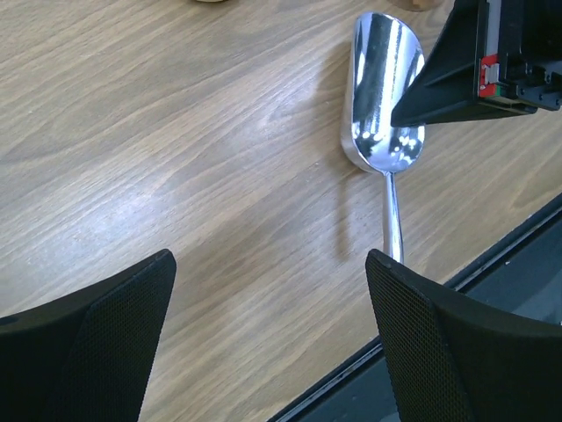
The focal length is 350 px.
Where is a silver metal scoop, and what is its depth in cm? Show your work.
Pixel: (382, 88)
Edge pixels: (341, 131), (423, 141)
Size in the image = √((423 − 341)² + (141 − 131)²) = 83 px
Real size ≈ 5.8 cm
Depth = focal length × real size / size in the image = 350 × 5.8 / 83 = 24.5 cm
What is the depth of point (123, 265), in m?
0.231
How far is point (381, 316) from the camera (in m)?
0.131
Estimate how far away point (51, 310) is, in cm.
8.4
